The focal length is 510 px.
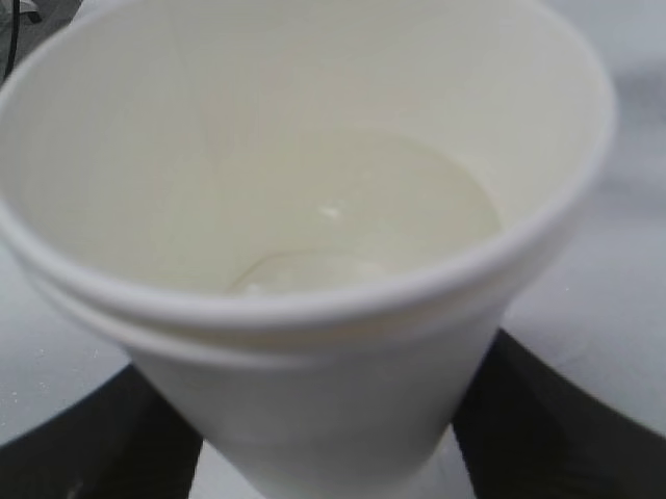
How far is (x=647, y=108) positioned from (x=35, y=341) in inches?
12.78

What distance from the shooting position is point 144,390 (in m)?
0.085

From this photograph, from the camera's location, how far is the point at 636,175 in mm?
246

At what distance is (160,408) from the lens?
8.5cm

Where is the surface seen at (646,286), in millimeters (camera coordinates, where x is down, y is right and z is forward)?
(22, 121, 200)

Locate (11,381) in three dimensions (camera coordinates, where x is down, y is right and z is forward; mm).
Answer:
(58, -125, 198)

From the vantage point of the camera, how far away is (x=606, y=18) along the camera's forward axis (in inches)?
14.51

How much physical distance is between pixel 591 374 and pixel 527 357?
0.353 ft

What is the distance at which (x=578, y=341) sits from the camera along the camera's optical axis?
0.612 feet

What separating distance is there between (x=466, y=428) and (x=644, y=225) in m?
0.164

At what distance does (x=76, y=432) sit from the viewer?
0.238 feet

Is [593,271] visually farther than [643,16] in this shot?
No

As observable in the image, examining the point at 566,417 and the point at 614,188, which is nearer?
the point at 566,417

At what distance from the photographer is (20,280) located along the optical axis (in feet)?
0.774

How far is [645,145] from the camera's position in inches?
10.30

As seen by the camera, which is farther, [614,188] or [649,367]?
[614,188]

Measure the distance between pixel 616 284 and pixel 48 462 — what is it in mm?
201

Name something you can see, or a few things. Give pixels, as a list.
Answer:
- cup [313, 261]
